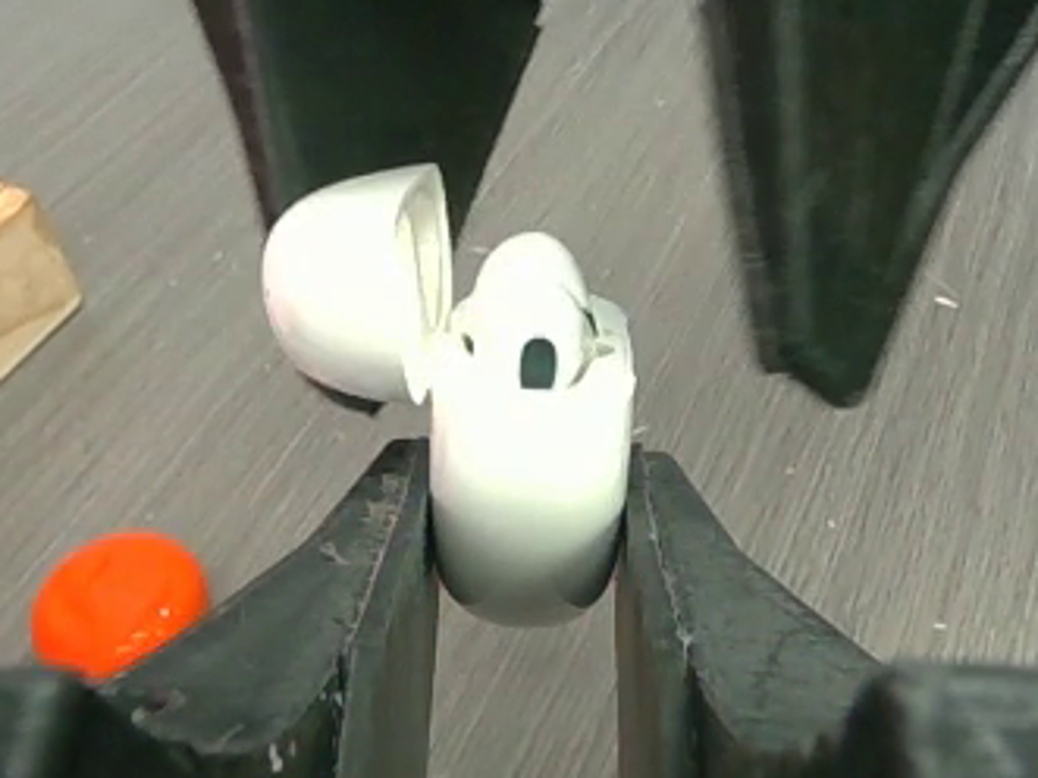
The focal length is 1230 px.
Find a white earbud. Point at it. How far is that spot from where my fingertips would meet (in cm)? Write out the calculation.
Where the fingertips would meet: pixel (516, 474), depth ~ 14.9 cm
White earbud: pixel (522, 371), depth ~ 11.8 cm
Ahead = object depth - fingertip depth = 11.8 - 14.9 = -3.1 cm
Right of the fingertips ~ 0.1 cm
Down from the fingertips ~ -1.3 cm
Distance = sqrt(ahead**2 + right**2 + down**2) = sqrt((-3.1)**2 + 0.1**2 + (-1.3)**2) = 3.4 cm
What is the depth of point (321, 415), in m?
0.420
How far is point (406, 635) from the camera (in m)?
0.110
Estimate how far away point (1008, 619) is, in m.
0.334
